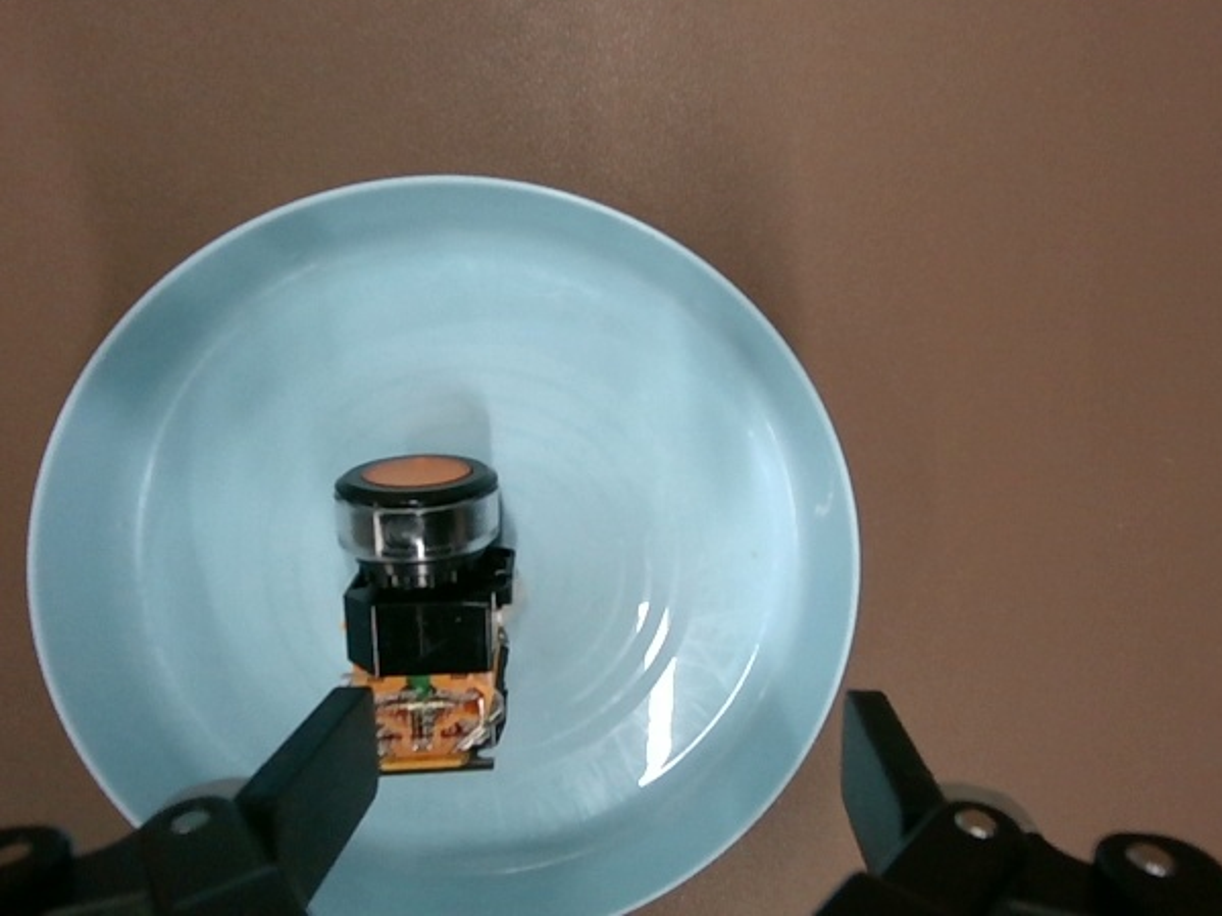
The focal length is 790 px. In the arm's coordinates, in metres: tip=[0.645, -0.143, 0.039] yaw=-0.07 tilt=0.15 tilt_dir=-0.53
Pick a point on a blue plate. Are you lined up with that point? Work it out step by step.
Blue plate: pixel (515, 325)
Where the gripper would land: (597, 653)
Gap right in the image ≈ -0.016 m
Gap up in the image ≈ 0.084 m
Image right, in the arm's axes = (cos(yaw), sin(yaw)) = (cos(-0.07), sin(-0.07)) = (0.998, -0.070)
Image up, in the arm's axes = (-sin(yaw), cos(yaw)) = (0.070, 0.998)
Move = gap right · image right + gap up · image up = -0.016 · (0.998, -0.070) + 0.084 · (0.070, 0.998) = (-0.010, 0.085) m
New position = tip + move = (0.645, -0.143) + (-0.010, 0.085) = (0.635, -0.058) m
Distance to move = √((-0.010)² + 0.085²) = 0.086 m
Lined up (within 0.02 m)? 0.086 ≥ 0.02, so no
